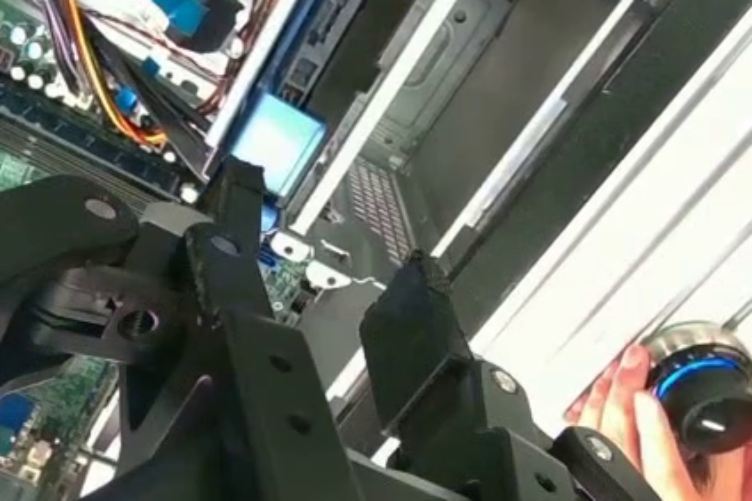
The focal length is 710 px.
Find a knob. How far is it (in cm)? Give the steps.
Position in the image: (703, 372)
Endpoints: (674, 325), (740, 445)
Apparent span = √((740 - 674)² + (445 - 325)²) = 137 px
Real span ≈ 7.6 cm
Distance from the camera = focal length · real span / apparent span = 710 · 7.6 / 137 = 39.4 cm
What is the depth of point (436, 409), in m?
0.12
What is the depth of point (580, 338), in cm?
43.4
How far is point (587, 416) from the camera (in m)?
0.44
